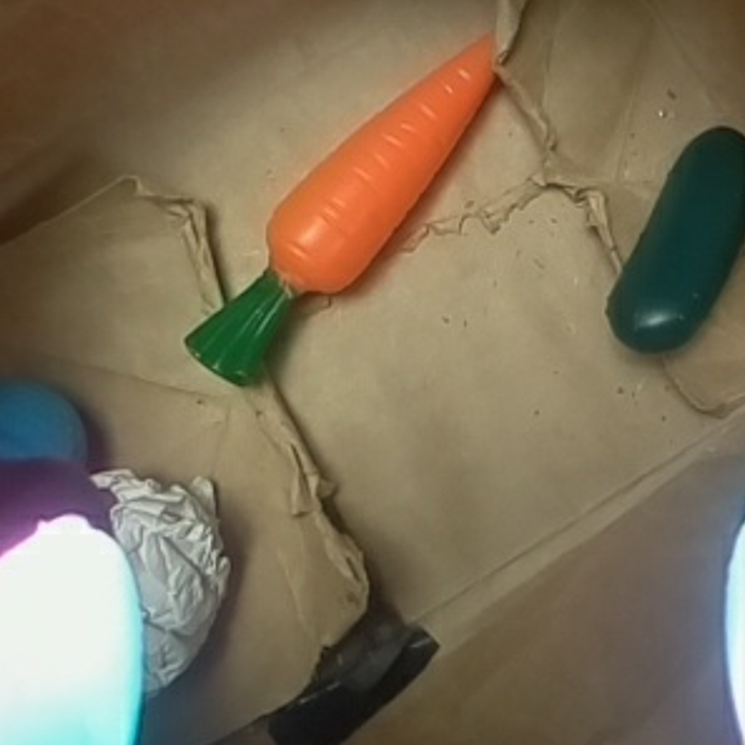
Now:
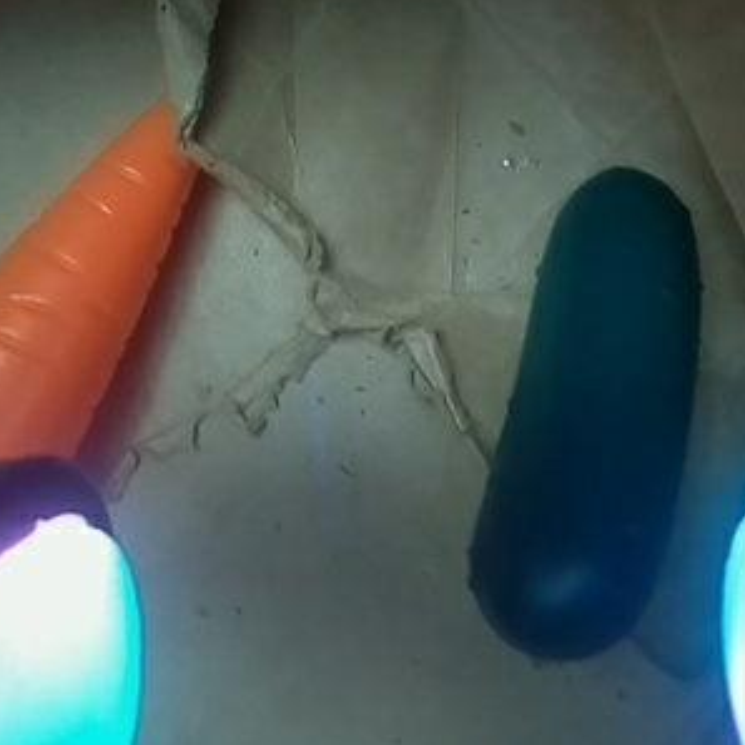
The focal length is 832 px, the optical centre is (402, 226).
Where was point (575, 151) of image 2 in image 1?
[702, 114]
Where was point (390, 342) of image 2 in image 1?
[577, 197]
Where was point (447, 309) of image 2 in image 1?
[611, 187]
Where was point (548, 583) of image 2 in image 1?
[647, 313]
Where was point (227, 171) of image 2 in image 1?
[516, 85]
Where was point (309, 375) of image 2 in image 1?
[527, 207]
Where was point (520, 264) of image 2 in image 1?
[657, 171]
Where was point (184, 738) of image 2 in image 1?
[424, 382]
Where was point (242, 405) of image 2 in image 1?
[488, 214]
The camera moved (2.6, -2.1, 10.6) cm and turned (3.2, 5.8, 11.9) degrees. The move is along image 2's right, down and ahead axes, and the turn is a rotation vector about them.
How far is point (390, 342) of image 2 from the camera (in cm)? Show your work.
In image 1: (577, 197)
Lens distortion: small
With the camera's turn undone = (577, 197) rotated by (-3.2, -5.8, -11.9) degrees = (486, 217)
Disparity in y = 217 − 342 = -125 px
Pixels from centre = 217 − 226 = -9 px
Depth = (focal length × move down − pixels from centre × move ahead) / disparity = (832 × (-2.1) − (-9) × 10.6) / (-125) = (-1747.2 − (-95.4)) / (-125) = -1651.8 / (-125) = 13.2 cm
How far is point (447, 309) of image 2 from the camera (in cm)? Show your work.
In image 1: (611, 187)
Lens distortion: small
With the camera's turn undone = (611, 187) rotated by (-3.2, -5.8, -11.9) degrees = (516, 201)
Disparity in y = 201 − 309 = -108 px
Pixels from centre = 201 − 226 = -25 px
Depth = (focal length × move down − pixels from centre × move ahead) / disparity = (832 × (-2.1) − (-25) × 10.6) / (-108) = (-1747.2 − (-265)) / (-108) = -1482.2 / (-108) = 13.7 cm
